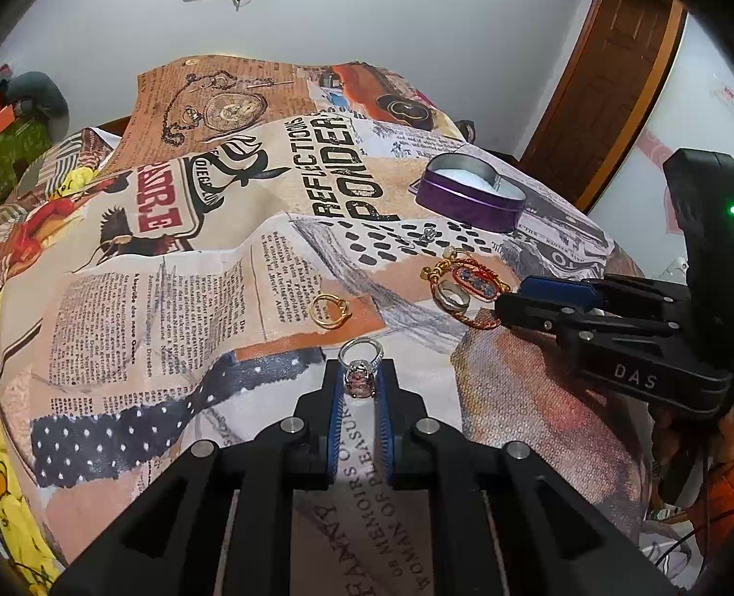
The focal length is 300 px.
pixel [474, 458] z distance from camera = 6.8 cm
pixel [357, 528] camera depth = 8.3 cm
farther item, pixel [580, 245] vs pixel [288, 426] = pixel [580, 245]
